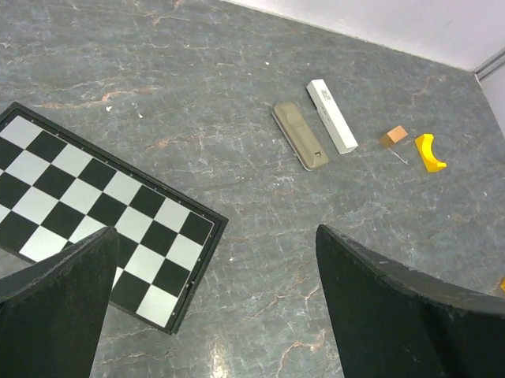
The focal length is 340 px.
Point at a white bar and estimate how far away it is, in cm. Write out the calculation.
Location: (332, 118)
Endpoints: (312, 80), (350, 151)
Size in the image = √((350 - 312)² + (151 - 80)²) = 81 px
True size ≈ 15.5 cm
Distance from the camera = focal length · true size / size in the image = 340 · 15.5 / 81 = 65.1 cm
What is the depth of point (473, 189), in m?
0.707
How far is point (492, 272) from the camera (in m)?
0.626
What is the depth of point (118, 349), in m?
0.388
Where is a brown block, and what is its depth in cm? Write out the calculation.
Location: (398, 133)
Endpoints: (382, 143), (404, 129)
Size in the image = √((404 - 382)² + (143 - 129)²) = 26 px
True size ≈ 5.3 cm
Distance from the camera = focal length · true size / size in the image = 340 · 5.3 / 26 = 69.3 cm
